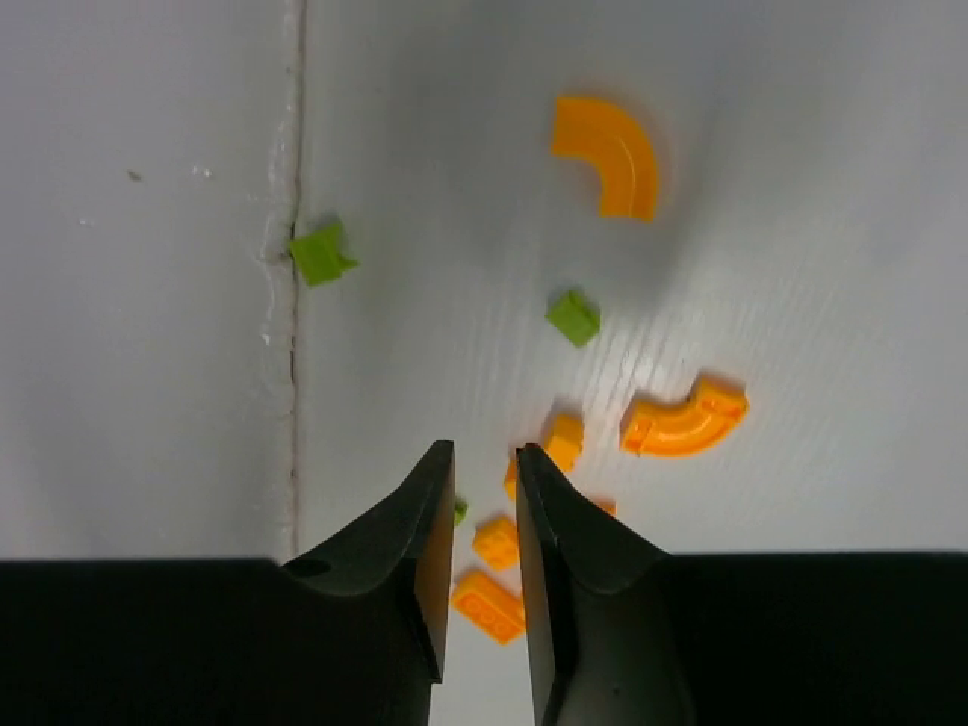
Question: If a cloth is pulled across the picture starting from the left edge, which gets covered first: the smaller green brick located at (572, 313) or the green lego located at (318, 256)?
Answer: the green lego

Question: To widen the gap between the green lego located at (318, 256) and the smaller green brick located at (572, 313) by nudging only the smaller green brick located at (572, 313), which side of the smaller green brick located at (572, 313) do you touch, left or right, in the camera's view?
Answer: left

